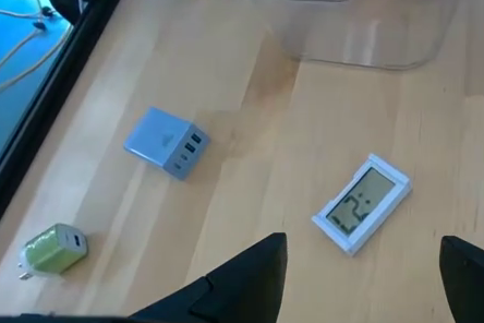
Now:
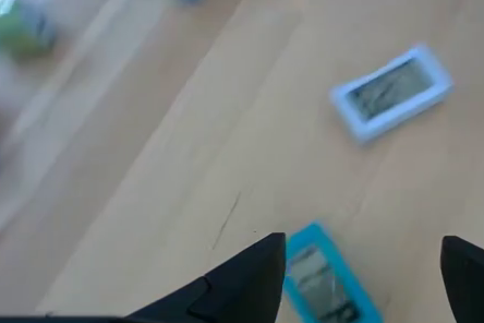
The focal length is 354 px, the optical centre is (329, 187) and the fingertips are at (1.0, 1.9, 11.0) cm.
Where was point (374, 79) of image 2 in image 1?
[344, 196]
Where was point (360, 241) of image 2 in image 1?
out of view
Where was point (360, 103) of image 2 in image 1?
[338, 221]
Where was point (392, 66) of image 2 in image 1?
[356, 179]
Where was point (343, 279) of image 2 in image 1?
out of view
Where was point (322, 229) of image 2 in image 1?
out of view
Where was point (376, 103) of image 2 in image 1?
[352, 216]
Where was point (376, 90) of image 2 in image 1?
[349, 205]
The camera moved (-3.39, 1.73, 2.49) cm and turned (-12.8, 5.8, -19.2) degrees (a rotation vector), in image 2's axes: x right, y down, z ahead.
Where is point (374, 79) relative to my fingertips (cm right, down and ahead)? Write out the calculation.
Match in image 1: (344, 196)
Lens distortion: small
Without the rotation = (344, 196) rotated by (12.8, -5.8, 19.2) degrees = (318, 116)
Disparity in x = 318 - 374 = -56 px
Pixels from centre = 318 - 329 = -11 px
Depth = (focal length * move right - pixels from centre * move ahead) / disparity = (354 * (-3.39) - (-11) * 2.49) / (-56) = (-1200.06 - (-27.39)) / (-56) = -1172.67 / (-56) = 20.9 cm
Right of the camera = (x - centre x) * depth / focal length = (374 - 329) * 20.9 / 354 = 2.7 cm
Down from the camera = (y - centre y) * depth / focal length = (79 - 187) * 20.9 / 354 = -6.4 cm
From the fingertips = (right, down, depth) - fingertips = (2.7, -6.4, 20.9) - (1.0, 1.9, 11.0) = (1.7, -8.3, 9.9) cm
Is that point where the fingertips would close? no
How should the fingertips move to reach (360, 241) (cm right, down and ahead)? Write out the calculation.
Match in image 1: out of view, so can't triangulate
Depth ≈ 19.8 cm
Right of the camera = (x - centre x) * depth / focal length = (360 - 329) * 19.8 / 354 = 1.7 cm
Down from the camera = (y - centre y) * depth / focal length = (241 - 187) * 19.8 / 354 = 3.0 cm
From the fingertips = (right, down, depth) - fingertips = (1.7, 3.0, 19.8) - (1.0, 1.9, 11.0) = (0.7, 1.1, 8.8) cm
Is that point where the fingertips would close? no
